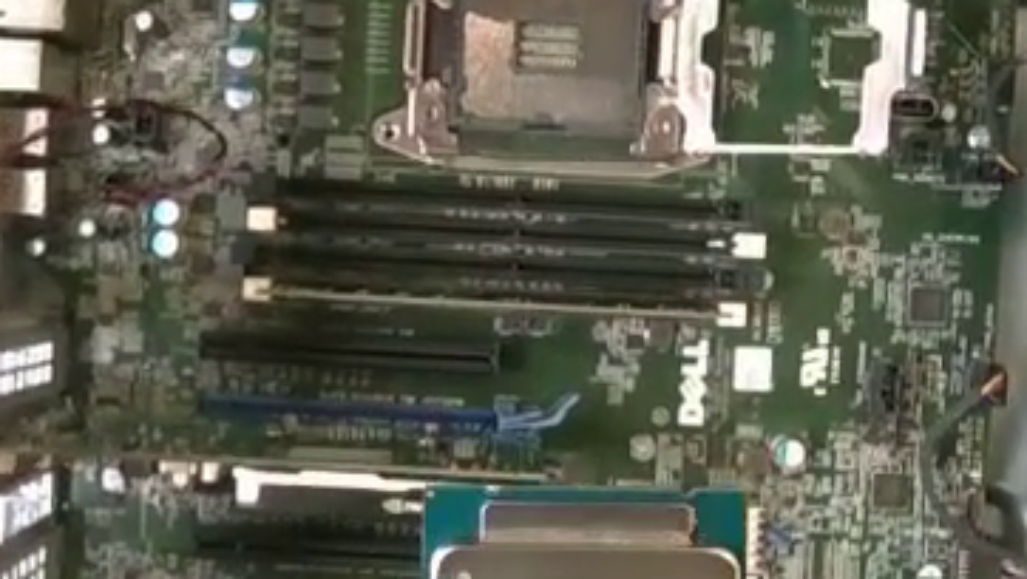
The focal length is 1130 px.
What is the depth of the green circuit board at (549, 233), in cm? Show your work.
True span ~ 28.0 cm
Edge pixels: (85, 217), (998, 249)
Span in the image = sqrt((998 - 85)**2 + (249 - 217)**2) = 914 px
Distance from the camera = focal length * true span / span in the image = 1130 * 28.0 / 914 = 34.6 cm
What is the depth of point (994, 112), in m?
0.34
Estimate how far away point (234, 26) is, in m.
0.34
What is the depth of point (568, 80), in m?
0.34
